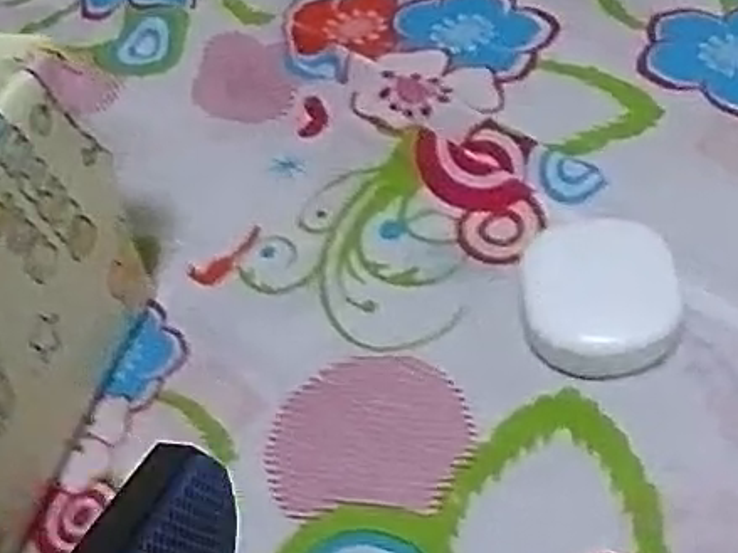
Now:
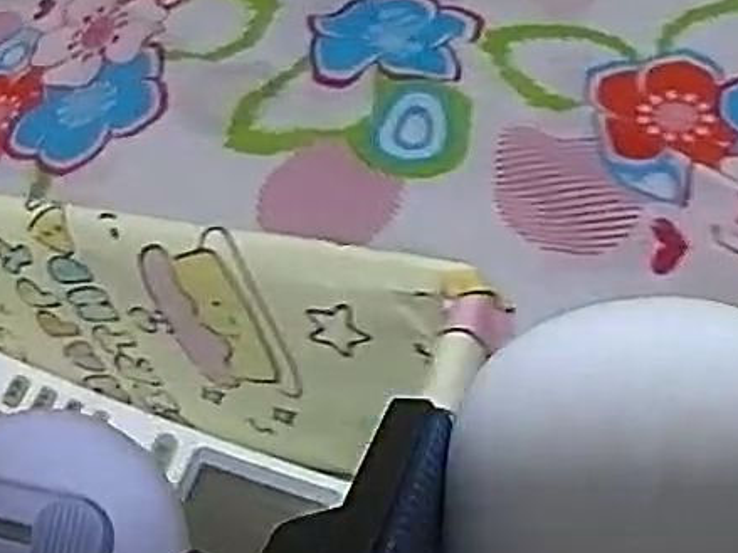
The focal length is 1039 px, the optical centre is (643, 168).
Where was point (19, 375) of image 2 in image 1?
out of view
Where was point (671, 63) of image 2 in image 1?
out of view
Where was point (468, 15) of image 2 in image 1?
out of view
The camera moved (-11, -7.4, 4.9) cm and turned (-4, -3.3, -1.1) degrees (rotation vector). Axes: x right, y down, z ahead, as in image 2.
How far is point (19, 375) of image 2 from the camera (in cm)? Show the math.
Same point in image 1: out of view, so can't triangulate
Depth by eye ≈ 22.9 cm
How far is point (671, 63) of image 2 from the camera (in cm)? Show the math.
Same point in image 1: out of view, so can't triangulate
Depth by eye ≈ 40.8 cm
